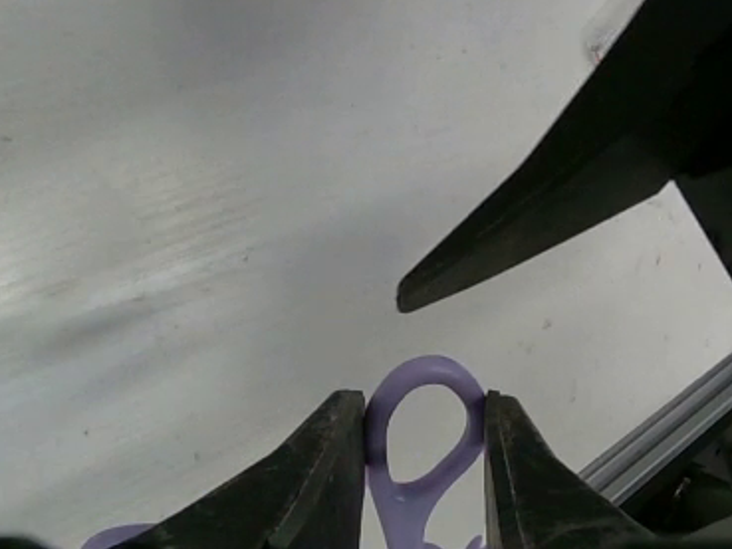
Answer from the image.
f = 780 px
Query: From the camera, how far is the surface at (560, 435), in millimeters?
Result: 419 millimeters.
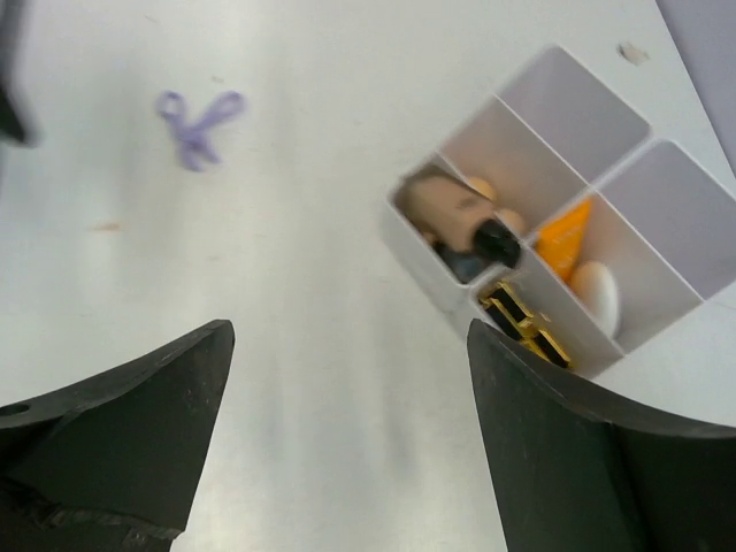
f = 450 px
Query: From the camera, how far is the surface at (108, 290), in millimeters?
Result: 386 millimeters.
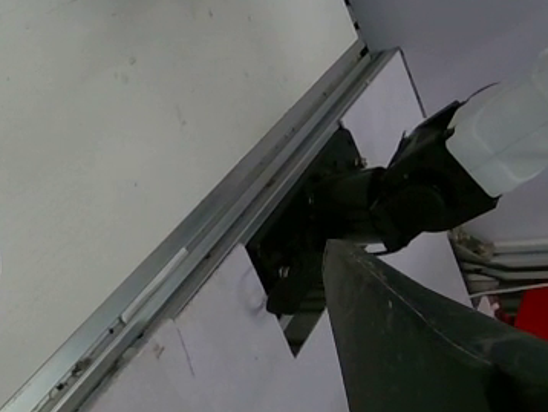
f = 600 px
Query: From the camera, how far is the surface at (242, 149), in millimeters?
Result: 464 millimeters.
